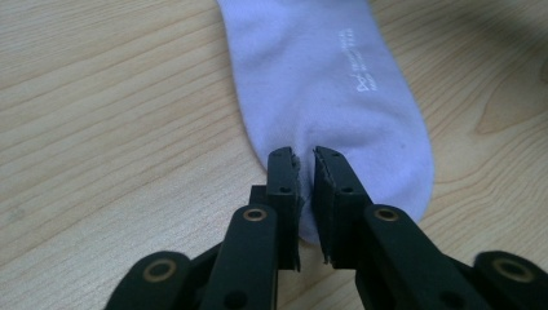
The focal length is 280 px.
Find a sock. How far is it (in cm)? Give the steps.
Pixel: (326, 97)
Endpoints: (245, 126), (408, 90)
Apparent size = sqrt((408 - 245)^2 + (126 - 90)^2) = 167 px
Actual size ≈ 7.1 cm
Distance = focal length * actual size / apparent size = 280 * 7.1 / 167 = 11.9 cm
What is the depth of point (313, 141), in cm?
10.3
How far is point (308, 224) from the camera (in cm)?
9.2
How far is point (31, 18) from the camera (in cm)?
14.2
